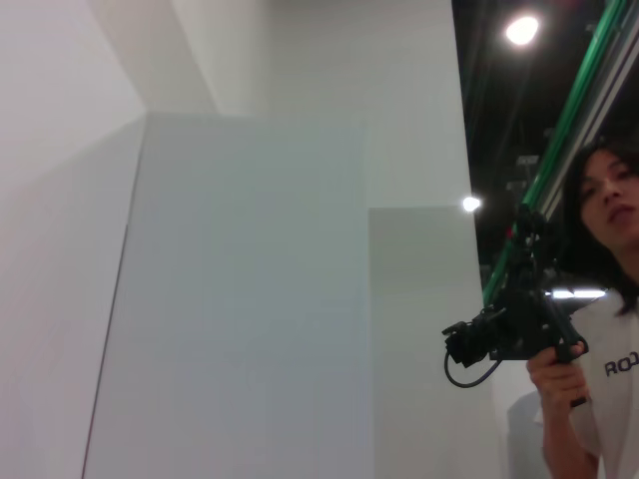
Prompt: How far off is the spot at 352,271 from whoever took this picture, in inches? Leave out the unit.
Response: 37.5

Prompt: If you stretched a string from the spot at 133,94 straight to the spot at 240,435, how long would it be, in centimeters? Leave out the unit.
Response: 59.4

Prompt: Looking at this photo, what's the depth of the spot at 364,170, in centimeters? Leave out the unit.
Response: 104.1

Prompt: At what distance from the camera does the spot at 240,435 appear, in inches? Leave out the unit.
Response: 33.3

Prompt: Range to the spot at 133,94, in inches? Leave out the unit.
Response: 41.1

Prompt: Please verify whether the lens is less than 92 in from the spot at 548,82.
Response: no

